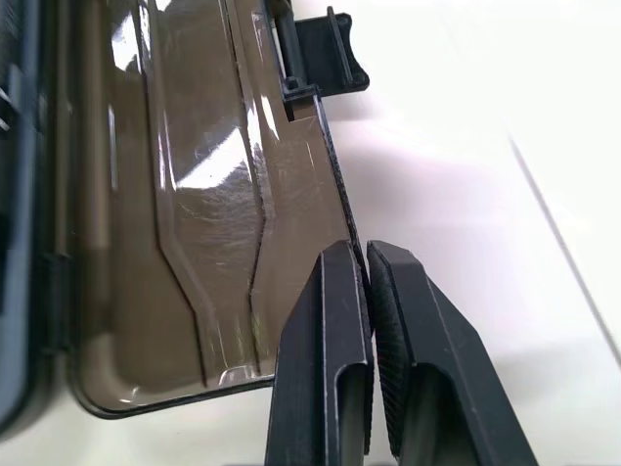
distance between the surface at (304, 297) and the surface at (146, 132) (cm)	9.4
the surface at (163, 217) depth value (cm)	12.3
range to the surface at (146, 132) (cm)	13.2
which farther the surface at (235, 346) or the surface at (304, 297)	surface at (235, 346)
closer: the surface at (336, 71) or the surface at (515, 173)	surface at (336, 71)
